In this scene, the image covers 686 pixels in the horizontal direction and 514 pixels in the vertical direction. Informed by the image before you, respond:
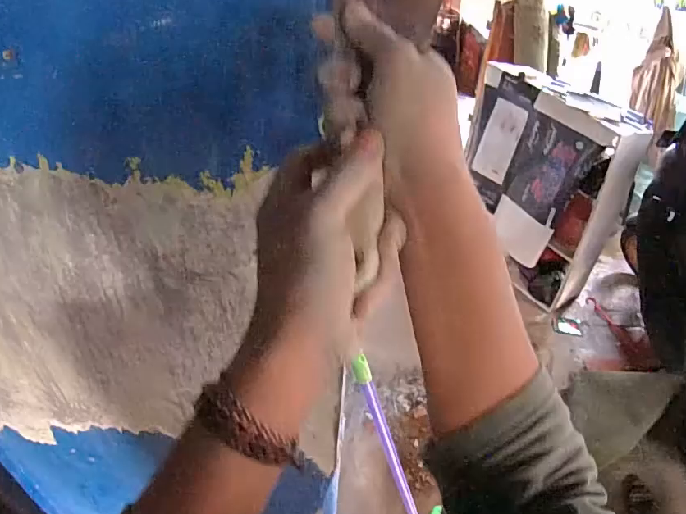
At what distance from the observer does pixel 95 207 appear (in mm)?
406

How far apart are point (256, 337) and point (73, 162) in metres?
0.268

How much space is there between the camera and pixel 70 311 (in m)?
0.482

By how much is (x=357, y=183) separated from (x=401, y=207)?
0.030 meters

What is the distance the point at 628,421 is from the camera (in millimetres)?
1476

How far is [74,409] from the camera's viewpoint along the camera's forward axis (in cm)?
59.8

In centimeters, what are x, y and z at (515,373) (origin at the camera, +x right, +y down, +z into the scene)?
(9.5, 6.3, 26.2)

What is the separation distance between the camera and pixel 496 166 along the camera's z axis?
209.0cm

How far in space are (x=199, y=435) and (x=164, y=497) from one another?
4.3cm

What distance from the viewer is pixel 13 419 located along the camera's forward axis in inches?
24.80

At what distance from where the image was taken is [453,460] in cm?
27.0

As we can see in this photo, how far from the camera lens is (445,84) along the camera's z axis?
0.836 feet

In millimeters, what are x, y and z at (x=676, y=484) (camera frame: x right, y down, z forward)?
(1157, 762, 1344)

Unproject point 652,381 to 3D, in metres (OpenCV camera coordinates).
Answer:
(1.049, 0.402, 1.450)

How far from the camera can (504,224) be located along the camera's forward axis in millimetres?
2094
